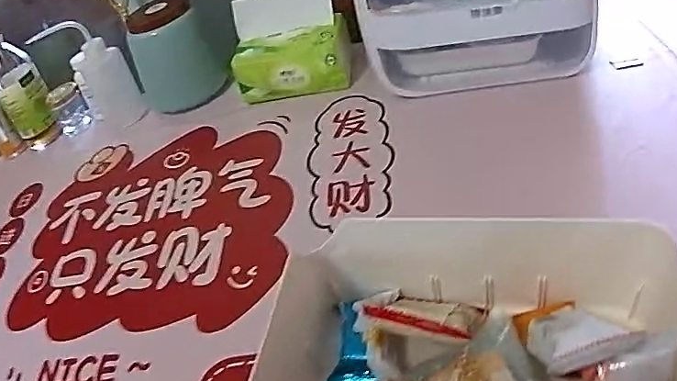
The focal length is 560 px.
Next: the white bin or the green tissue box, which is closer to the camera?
The white bin is closer.

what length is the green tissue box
My estimate is 13.6 cm.

